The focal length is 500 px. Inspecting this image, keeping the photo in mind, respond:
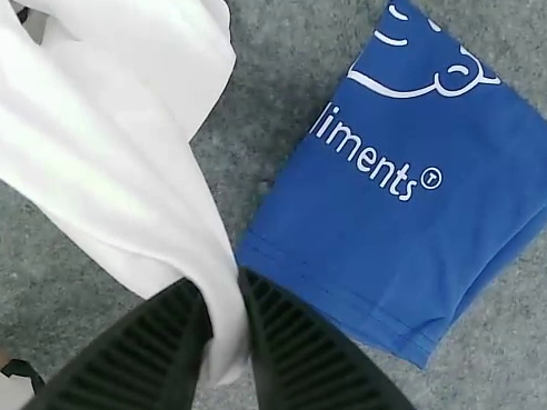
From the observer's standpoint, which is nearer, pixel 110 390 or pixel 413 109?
pixel 110 390

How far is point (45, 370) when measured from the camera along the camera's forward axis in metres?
0.265

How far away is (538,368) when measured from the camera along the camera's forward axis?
362mm

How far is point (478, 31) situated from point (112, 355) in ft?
0.918

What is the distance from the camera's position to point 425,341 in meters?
0.293

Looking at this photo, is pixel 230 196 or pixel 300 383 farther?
pixel 230 196

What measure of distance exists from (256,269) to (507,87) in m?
0.178

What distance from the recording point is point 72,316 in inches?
10.40

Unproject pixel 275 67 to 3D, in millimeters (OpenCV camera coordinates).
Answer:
(1, -73, 265)

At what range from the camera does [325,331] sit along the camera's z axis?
105 mm

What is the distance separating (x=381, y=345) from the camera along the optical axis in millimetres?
285

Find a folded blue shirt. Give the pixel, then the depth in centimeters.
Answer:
[425, 196], 28.6 centimeters

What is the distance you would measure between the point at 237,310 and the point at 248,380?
0.196 m

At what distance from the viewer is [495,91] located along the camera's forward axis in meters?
0.285

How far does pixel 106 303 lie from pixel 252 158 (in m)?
0.111

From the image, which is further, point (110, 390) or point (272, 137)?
point (272, 137)

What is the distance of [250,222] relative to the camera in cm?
26.0

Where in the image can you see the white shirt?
(68, 95)

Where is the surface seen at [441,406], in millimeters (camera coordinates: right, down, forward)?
(114, 137, 346)
